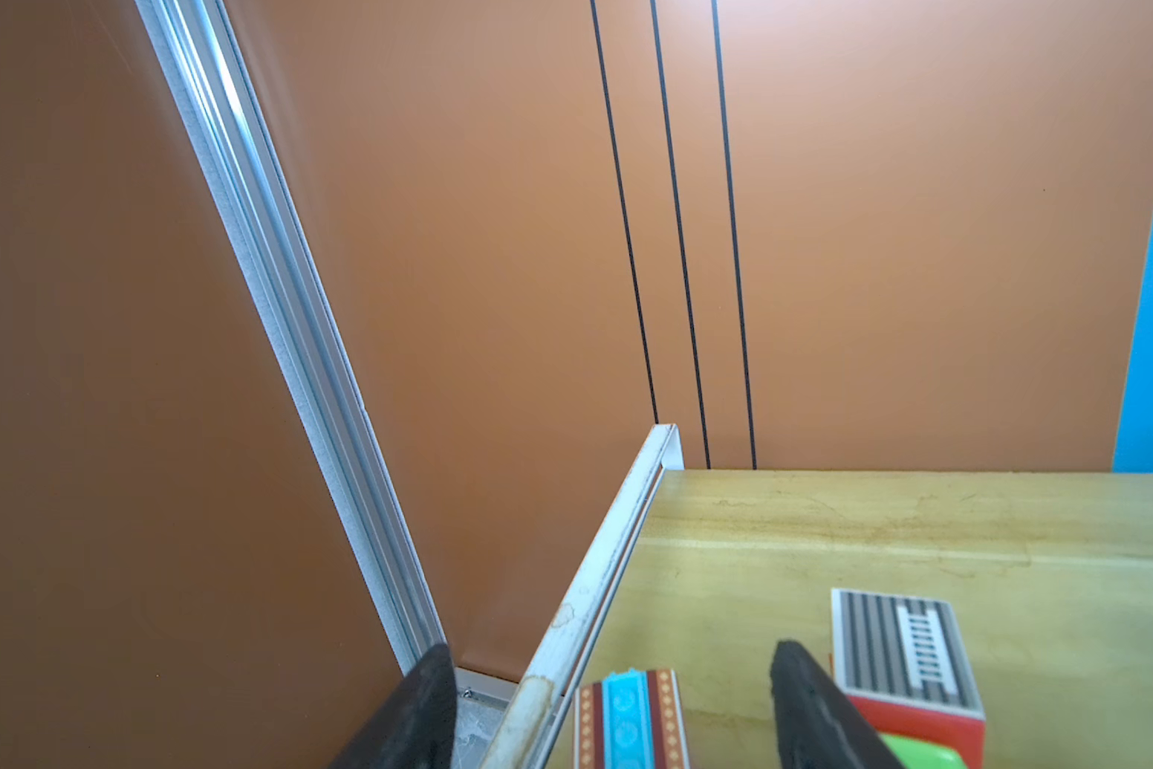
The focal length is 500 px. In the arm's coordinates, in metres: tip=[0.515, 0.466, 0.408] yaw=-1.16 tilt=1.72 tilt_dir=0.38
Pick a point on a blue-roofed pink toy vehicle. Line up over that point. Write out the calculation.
Blue-roofed pink toy vehicle: pixel (631, 745)
Where the gripper would land: (623, 732)
Error right in the image: about 0.001 m
Error up in the image: about -0.003 m
Image right, in the arm's axes = (cos(yaw), sin(yaw)) = (cos(-1.16), sin(-1.16)) = (0.399, -0.917)
Image up, in the arm's axes = (-sin(yaw), cos(yaw)) = (0.917, 0.399)
Move = error right * image right + error up * image up = 0.001 * (0.399, -0.917) + (-0.003) * (0.917, 0.399) = (-0.002, -0.002) m
Goal = tip + move = (0.515, 0.466) + (-0.002, -0.002) = (0.513, 0.464) m
Distance to move = sqrt((-0.002)^2 + (-0.002)^2) = 0.003 m
Already lined up (within 0.02 m)? 0.003 < 0.02, so yes
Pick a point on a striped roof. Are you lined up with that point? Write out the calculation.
Striped roof: pixel (901, 660)
Where the gripper would land: (623, 732)
Error right in the image: about 0.059 m
Error up in the image: about 0.008 m
Image right, in the arm's axes = (cos(yaw), sin(yaw)) = (cos(-1.16), sin(-1.16)) = (0.399, -0.917)
Image up, in the arm's axes = (-sin(yaw), cos(yaw)) = (0.917, 0.399)
Move = error right * image right + error up * image up = 0.059 * (0.399, -0.917) + 0.008 * (0.917, 0.399) = (0.031, -0.051) m
Goal = tip + move = (0.515, 0.466) + (0.031, -0.051) = (0.546, 0.415) m
Distance to move = sqrt(0.031^2 + (-0.051)^2) = 0.060 m
Lined up (within 0.02 m)? 0.060 >= 0.02, so no
